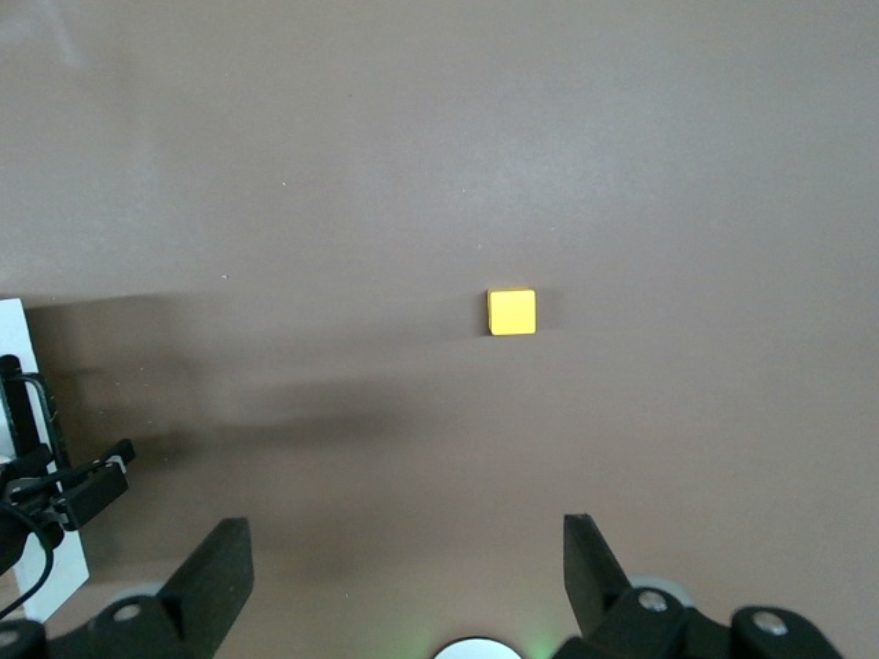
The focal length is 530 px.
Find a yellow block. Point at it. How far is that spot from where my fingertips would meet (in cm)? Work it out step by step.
Where the fingertips would meet: at (407, 525), depth ≈ 16.4 cm
Yellow block: at (511, 305), depth ≈ 60.7 cm
Forward = object depth - fingertip depth = 60.7 - 16.4 = 44.3 cm
Right of the fingertips ≈ 8.9 cm
Down from the fingertips ≈ -9.0 cm
Distance = √(forward² + right² + down²) = √(44.3² + 8.9² + (-9.0)²) = 46.1 cm
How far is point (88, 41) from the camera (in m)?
0.61
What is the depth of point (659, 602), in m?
0.10
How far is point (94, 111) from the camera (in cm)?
62.4
